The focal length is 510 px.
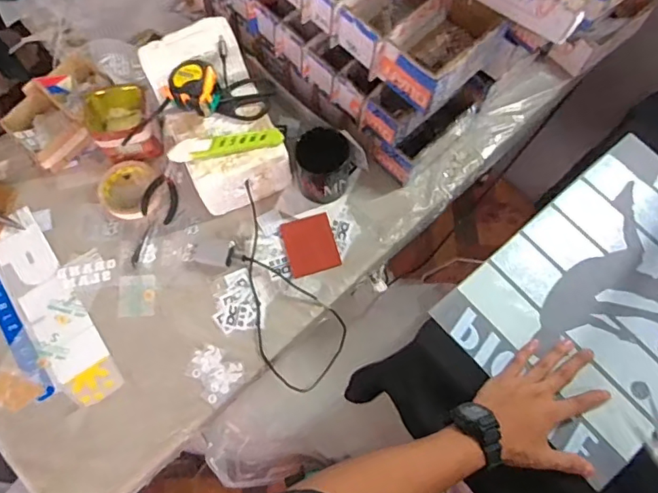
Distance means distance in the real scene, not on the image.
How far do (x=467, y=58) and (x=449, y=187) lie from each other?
0.767 feet

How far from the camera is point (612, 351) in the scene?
24.11 inches

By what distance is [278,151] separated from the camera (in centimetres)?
72.7

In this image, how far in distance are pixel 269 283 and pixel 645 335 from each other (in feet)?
1.640

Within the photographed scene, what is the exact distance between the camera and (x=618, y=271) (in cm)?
64.2

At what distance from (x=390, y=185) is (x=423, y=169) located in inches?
2.45

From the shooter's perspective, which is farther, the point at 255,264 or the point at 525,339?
the point at 255,264

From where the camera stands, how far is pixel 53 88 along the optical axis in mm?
856

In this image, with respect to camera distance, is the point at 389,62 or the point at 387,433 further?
the point at 387,433

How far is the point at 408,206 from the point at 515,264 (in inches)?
8.39

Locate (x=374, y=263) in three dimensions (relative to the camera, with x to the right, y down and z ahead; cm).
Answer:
(7.0, 2.7, 79.1)

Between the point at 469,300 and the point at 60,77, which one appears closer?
the point at 469,300

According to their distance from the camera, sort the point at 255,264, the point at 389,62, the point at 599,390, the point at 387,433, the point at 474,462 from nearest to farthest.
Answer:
1. the point at 474,462
2. the point at 599,390
3. the point at 389,62
4. the point at 255,264
5. the point at 387,433

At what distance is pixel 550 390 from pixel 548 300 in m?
0.117

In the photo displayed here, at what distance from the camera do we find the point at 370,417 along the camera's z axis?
0.914 m

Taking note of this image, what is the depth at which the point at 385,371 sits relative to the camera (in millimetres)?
630

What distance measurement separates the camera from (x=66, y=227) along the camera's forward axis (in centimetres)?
82.1

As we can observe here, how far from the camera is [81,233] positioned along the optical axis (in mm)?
815

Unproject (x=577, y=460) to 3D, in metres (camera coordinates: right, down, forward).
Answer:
(0.274, 0.237, 0.566)

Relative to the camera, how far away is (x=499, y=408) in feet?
1.808

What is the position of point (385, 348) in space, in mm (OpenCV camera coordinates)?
(106, 194, 970)

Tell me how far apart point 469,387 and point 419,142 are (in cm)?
41.7

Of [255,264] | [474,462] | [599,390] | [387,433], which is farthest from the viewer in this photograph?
[387,433]
